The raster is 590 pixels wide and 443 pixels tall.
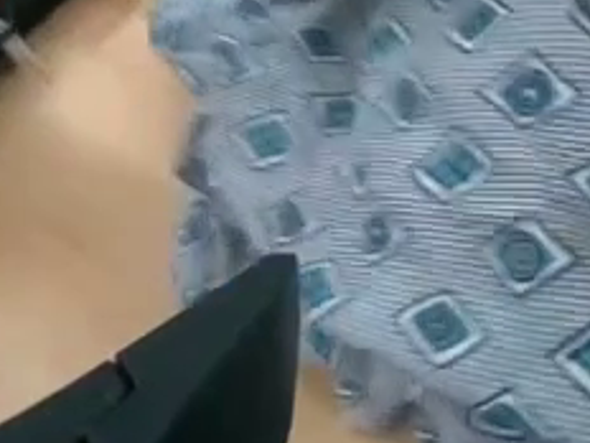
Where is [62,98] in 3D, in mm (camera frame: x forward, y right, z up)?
(474, -127, 69)

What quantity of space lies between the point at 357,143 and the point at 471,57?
45mm

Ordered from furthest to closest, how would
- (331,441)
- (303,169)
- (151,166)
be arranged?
(151,166) → (331,441) → (303,169)

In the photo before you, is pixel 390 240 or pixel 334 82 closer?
pixel 390 240

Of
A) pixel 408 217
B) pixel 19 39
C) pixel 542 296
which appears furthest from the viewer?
pixel 19 39

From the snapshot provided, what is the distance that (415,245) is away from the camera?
0.208 m

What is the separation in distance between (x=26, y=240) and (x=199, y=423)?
363mm

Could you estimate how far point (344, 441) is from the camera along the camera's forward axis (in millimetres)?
295

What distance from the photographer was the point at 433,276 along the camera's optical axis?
8.02 inches

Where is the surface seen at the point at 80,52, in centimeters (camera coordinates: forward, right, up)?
(49.7, -12.4, 10.0)

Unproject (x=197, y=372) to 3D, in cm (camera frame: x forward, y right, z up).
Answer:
(7.4, -0.8, -1.3)

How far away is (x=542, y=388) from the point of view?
184 mm

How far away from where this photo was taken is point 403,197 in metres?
0.213

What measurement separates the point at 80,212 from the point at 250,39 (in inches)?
6.97

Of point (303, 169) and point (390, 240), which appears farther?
point (303, 169)

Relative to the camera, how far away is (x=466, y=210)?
19.8cm

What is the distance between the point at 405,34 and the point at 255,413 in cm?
17.1

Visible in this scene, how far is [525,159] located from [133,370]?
134mm

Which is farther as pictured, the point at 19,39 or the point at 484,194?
the point at 19,39

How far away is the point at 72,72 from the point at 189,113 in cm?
9.6

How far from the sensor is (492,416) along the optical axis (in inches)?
7.96

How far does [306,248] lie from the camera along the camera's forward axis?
0.786ft

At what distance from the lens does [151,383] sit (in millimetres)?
73
